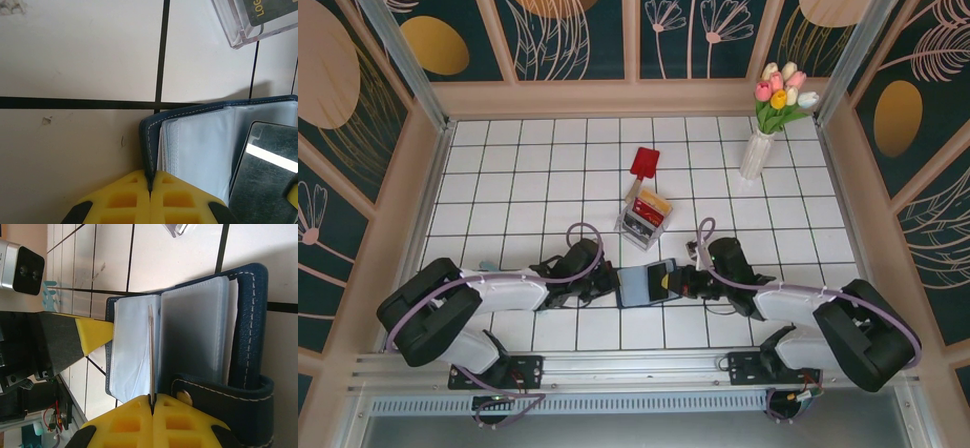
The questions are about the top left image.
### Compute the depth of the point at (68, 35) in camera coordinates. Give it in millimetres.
67 mm from the camera.

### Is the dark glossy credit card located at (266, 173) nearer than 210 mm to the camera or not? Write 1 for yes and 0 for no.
1

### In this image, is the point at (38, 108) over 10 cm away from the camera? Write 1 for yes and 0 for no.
0

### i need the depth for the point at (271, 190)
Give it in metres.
Roughly 0.136 m.

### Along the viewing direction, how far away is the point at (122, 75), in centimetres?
8.3 cm.

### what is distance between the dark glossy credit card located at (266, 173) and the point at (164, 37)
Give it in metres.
Just about 0.119 m.

